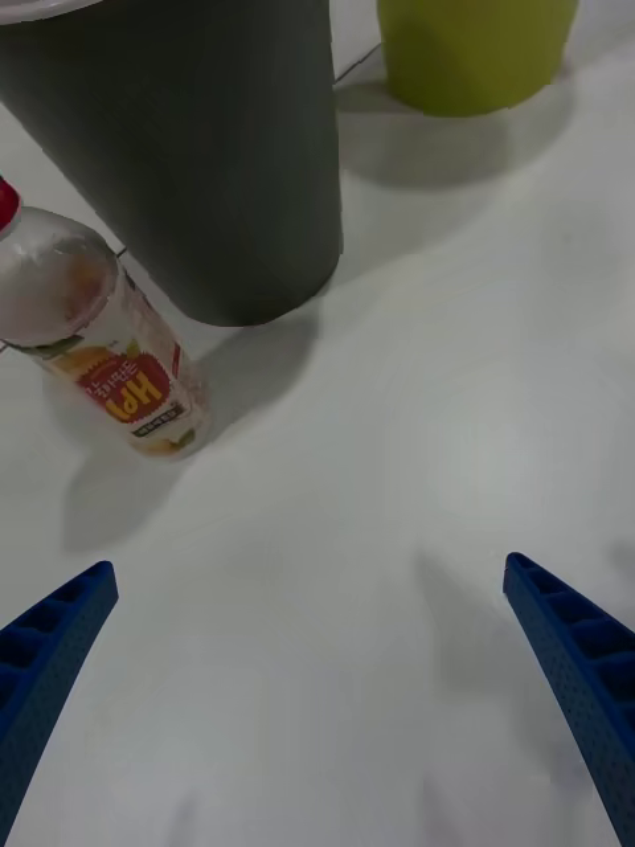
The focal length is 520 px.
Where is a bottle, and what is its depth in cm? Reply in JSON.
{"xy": [62, 295], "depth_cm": 22.9}
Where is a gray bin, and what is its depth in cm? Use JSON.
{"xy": [221, 154], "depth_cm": 26.4}
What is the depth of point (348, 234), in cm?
42.3
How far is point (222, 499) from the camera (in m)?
0.341
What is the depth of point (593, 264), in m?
0.364
